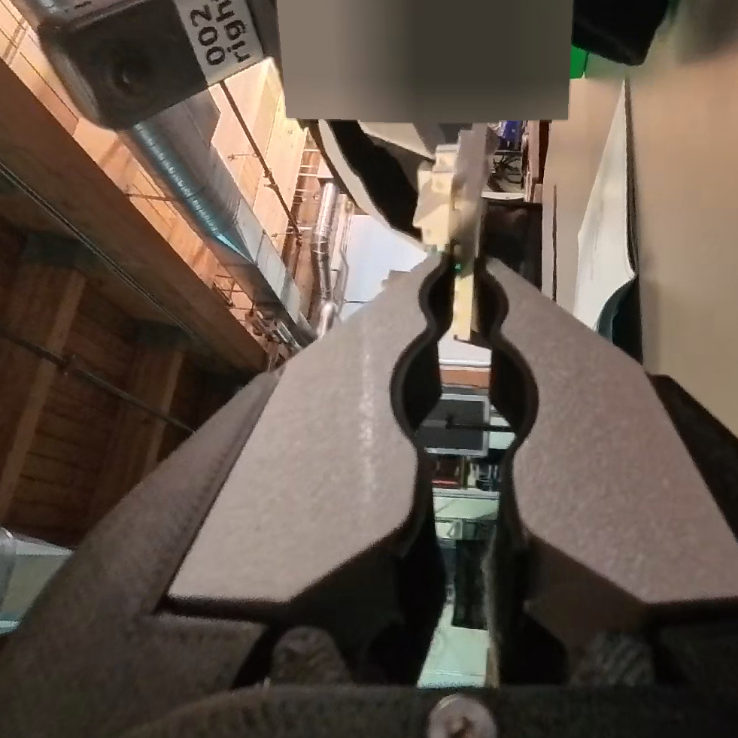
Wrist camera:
[request] Tell which is farther away: the spot at pixel (198,314) or the spot at pixel (687,117).
[reply] The spot at pixel (198,314)
[request] Tell which is farther away: the spot at pixel (560,303) or the spot at pixel (478,679).
[reply] The spot at pixel (478,679)
[request] Tell which is farther away: the spot at pixel (263,469) or the spot at pixel (688,258).
[reply] The spot at pixel (688,258)
